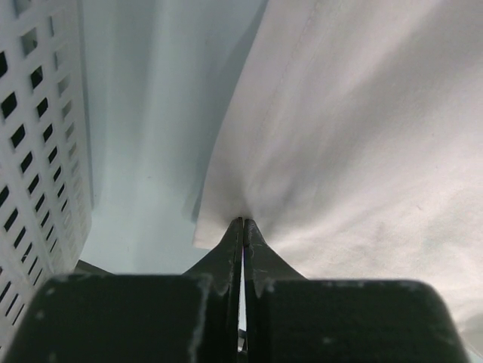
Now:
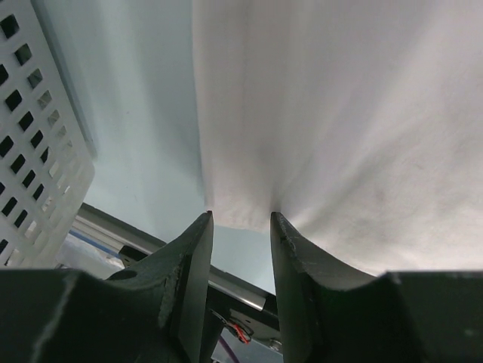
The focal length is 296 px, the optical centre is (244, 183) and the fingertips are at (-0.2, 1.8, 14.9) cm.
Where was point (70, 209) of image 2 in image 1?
[71, 263]
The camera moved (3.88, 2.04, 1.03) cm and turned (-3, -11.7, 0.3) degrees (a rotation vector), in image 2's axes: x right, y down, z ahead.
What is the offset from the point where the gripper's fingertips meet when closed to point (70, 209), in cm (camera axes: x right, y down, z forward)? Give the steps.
Match in image 1: (71, 263)
Lens distortion: small
Without the rotation = (71, 263) rotated by (3, 11.7, -0.3) degrees = (146, 241)
Disparity in x = 146 − 70 = 76 px
Pixels from centre = 146 − 244 = -98 px
Depth = (focal length × move right − pixels from centre × move ahead) / disparity = (296 × 3.88 − (-98) × 1.03) / 76 = (1148.48 − (-100.94)) / 76 = 1249.42 / 76 = 16.4 cm
Right of the camera = (x − centre x) × depth / focal length = (70 − 244) × 16.4 / 296 = -9.6 cm
Down from the camera = (y − centre y) × depth / focal length = (209 − 183) × 16.4 / 296 = 1.4 cm
Offset = (right, down, depth) − fingertips = (-9.6, 1.4, 16.4) − (-0.2, 1.8, 14.9) = (-9.4, -0.4, 1.5) cm
Would the fingertips close on that exact spot? no
